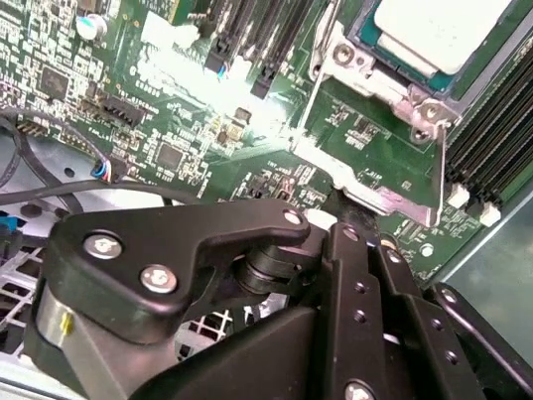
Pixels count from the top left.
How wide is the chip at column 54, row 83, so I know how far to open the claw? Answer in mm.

Approx. 13 millimetres

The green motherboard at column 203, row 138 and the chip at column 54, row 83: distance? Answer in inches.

Approx. 2.8 inches

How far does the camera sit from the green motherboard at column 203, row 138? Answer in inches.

Approx. 7.6 inches

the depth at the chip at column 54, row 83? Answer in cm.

Approx. 17.9 centimetres

